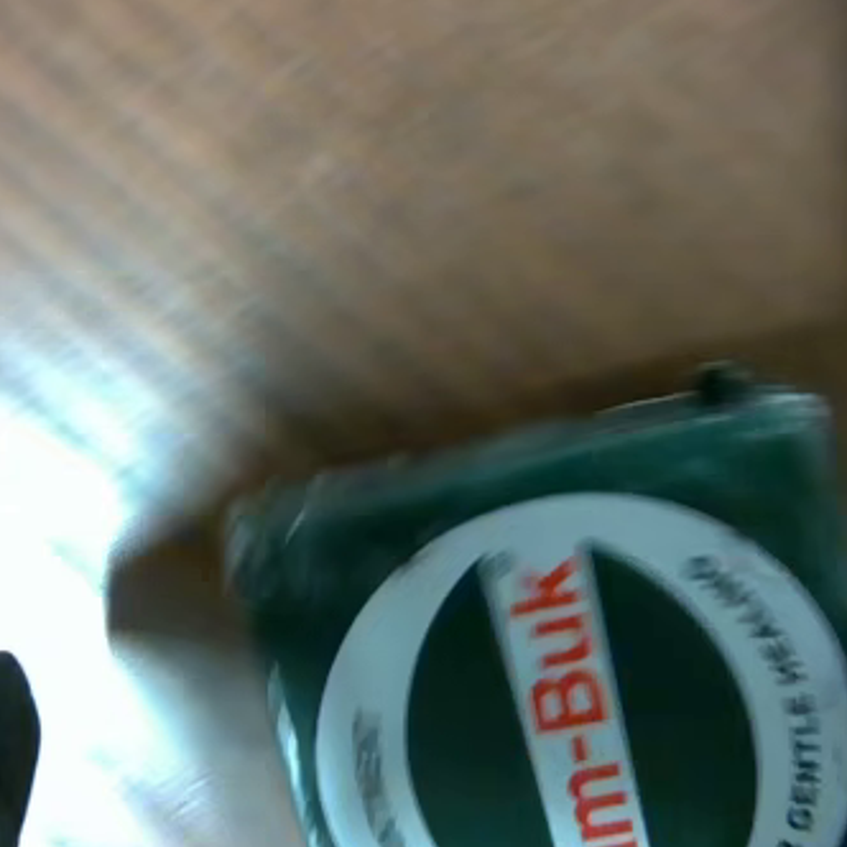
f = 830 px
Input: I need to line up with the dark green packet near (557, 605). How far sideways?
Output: Right: 1.4 cm
